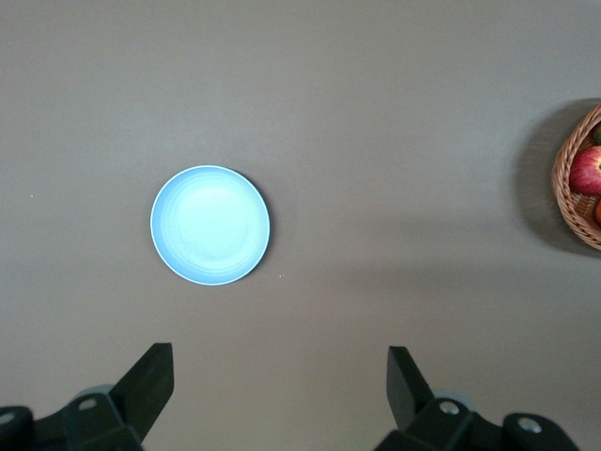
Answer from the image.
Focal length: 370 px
### Of the two upright gridlines in a rule-of-thirds overlay, which one, right or left, is more distant from the blue plate located at (209, 216)?
(1) right (2) left
1

### To keep the apple located at (585, 173) in the shot while discarding one half, left or right, which half goes?
(1) right (2) left
2

### If you faced the camera, which of your ears, right or left, would be nearer to the blue plate located at (209, 216)?
(1) right (2) left
1

